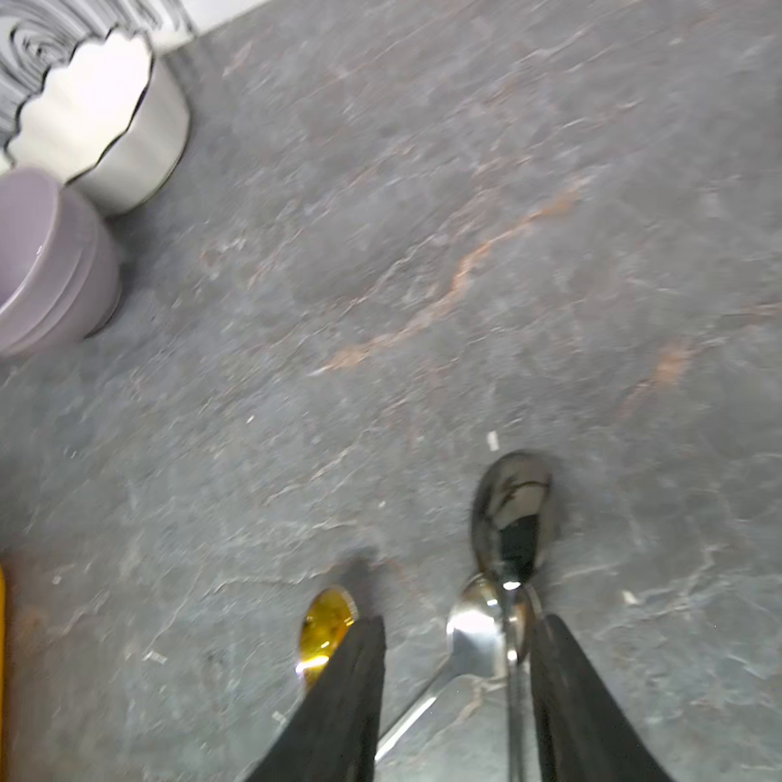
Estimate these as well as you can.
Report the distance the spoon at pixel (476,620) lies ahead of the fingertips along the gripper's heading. 6.5 centimeters.
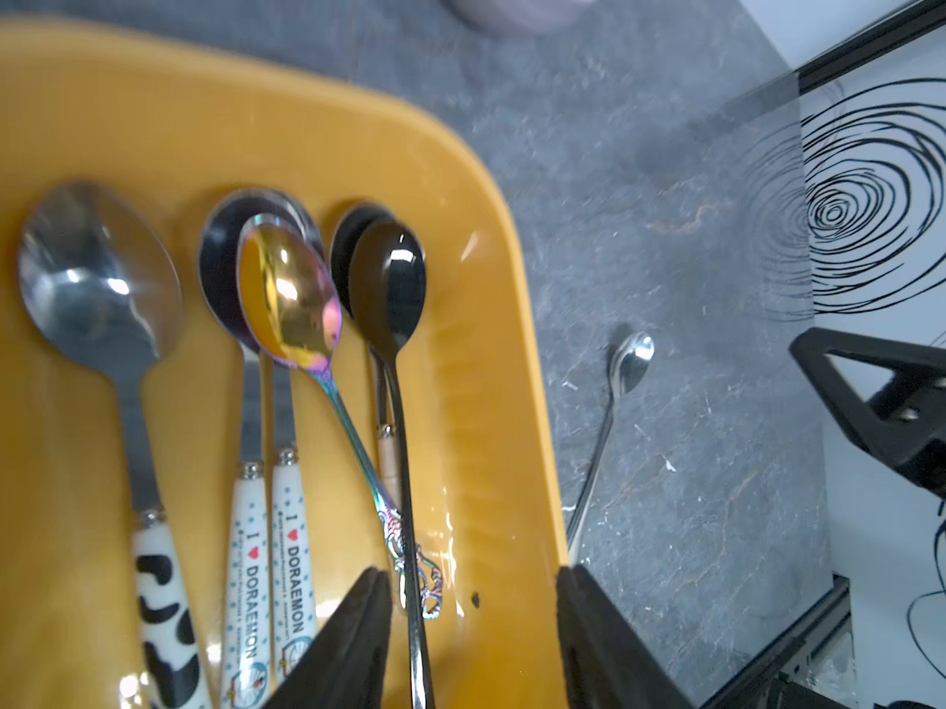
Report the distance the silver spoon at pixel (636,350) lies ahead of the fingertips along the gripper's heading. 21.5 centimeters.
